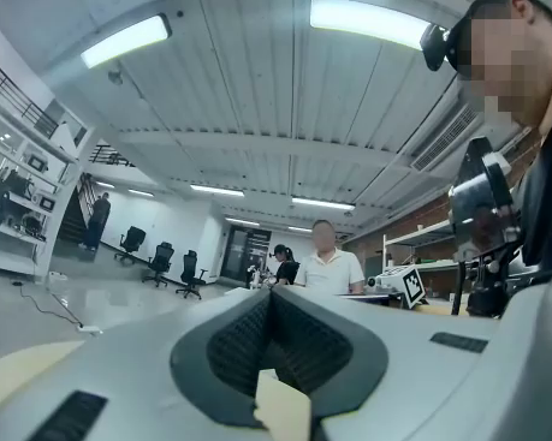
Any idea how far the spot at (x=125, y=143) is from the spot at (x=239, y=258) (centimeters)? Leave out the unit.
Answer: 402.0
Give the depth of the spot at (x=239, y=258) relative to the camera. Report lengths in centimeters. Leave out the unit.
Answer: 506.9
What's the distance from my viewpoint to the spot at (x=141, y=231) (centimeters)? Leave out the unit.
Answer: 445.3
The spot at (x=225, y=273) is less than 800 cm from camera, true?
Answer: yep
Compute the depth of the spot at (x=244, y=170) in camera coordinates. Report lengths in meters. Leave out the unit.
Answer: 3.392
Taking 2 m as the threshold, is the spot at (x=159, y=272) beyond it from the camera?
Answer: yep
